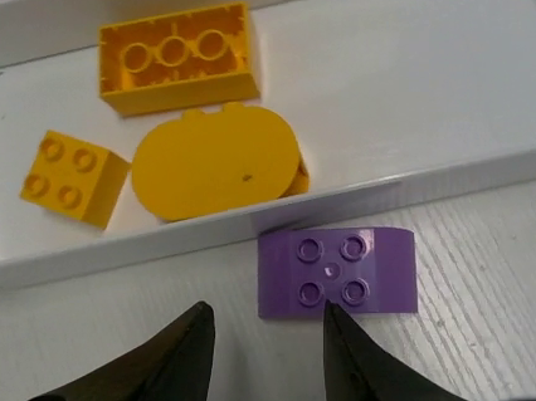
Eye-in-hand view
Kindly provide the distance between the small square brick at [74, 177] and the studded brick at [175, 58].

65 millimeters

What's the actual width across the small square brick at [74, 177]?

36 millimeters

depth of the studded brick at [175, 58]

206 millimeters

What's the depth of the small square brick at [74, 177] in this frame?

200 millimeters

